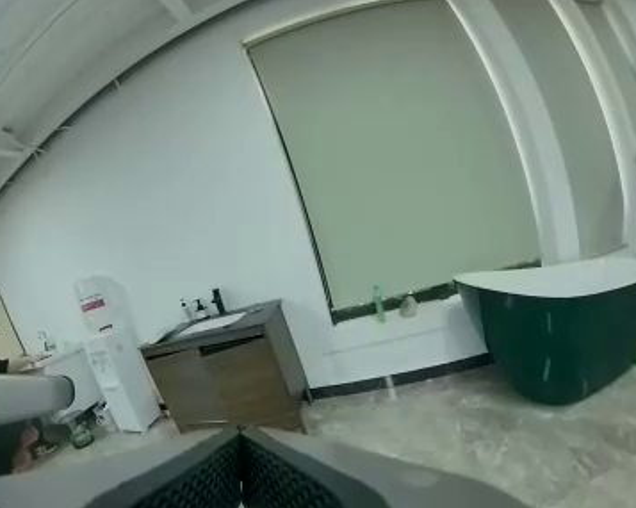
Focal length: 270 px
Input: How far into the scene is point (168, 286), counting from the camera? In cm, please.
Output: 173.6 cm
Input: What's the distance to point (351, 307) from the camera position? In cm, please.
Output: 192.1 cm
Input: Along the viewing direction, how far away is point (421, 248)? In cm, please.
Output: 183.7 cm
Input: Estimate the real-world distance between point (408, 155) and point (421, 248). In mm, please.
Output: 600 mm
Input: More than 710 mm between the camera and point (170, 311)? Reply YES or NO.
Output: YES
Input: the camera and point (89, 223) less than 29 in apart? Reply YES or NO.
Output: NO
